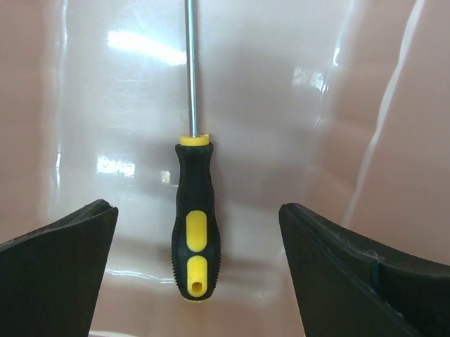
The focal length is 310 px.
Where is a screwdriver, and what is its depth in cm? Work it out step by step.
Position in the image: (195, 234)
Edge pixels: (196, 43), (196, 300)
Size in the image = 300 − 43 = 257 px
Physical size ≈ 14.9 cm
Distance from the camera = focal length × physical size ÷ size in the image = 310 × 14.9 ÷ 257 = 18.0 cm
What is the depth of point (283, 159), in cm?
18.6
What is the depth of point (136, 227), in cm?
20.3
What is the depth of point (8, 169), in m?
0.161
